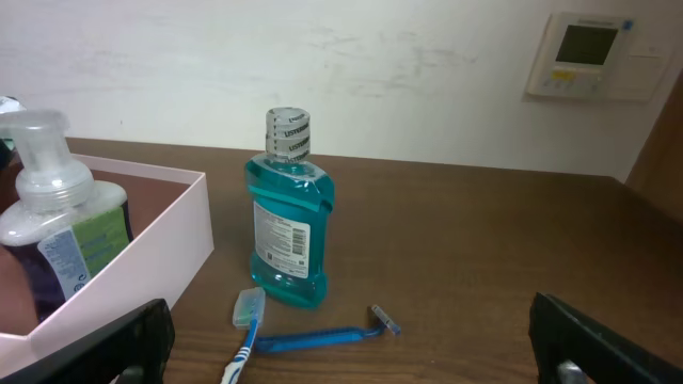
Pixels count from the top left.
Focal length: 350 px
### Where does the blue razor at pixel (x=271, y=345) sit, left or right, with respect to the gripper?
left

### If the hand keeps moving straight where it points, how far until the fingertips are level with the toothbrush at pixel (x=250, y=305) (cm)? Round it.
16

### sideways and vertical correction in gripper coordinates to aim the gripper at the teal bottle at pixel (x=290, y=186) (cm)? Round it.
4 to the left, then 3 down

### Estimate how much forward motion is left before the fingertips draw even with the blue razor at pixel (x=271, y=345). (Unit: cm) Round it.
12

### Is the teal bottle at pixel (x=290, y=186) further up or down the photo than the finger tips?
up

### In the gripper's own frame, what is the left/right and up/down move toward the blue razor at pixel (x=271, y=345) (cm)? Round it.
5 to the left, then 15 down

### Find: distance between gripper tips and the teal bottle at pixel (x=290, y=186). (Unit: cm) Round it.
17

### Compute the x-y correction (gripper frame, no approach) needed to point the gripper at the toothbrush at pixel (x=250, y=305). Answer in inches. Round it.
3 to the left, then 6 down

